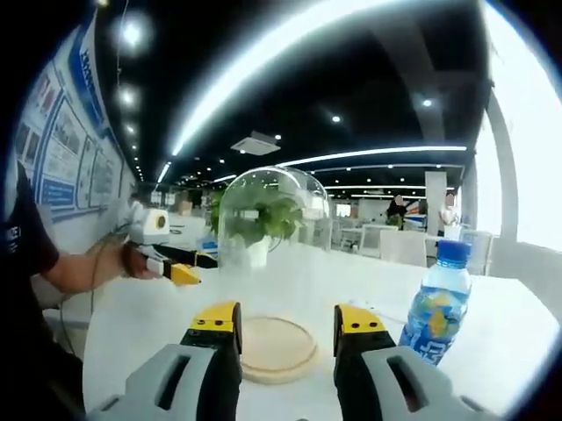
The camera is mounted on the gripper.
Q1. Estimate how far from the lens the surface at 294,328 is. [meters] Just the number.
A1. 0.29

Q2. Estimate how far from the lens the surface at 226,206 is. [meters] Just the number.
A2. 0.20

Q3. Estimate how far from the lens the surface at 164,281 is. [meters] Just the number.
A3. 0.41

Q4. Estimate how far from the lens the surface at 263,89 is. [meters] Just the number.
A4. 2.32

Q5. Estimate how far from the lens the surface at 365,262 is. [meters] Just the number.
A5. 0.89

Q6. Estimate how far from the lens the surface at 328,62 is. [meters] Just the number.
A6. 1.69

